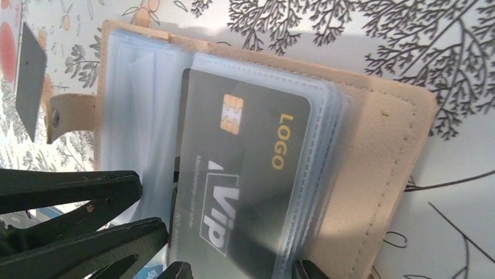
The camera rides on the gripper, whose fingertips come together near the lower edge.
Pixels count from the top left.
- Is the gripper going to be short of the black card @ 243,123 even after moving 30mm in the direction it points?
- No.
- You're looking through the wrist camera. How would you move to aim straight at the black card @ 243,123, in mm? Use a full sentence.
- Pointing the fingers straight at the black card @ 243,123 calls for a shift of 1mm left and 43mm up.
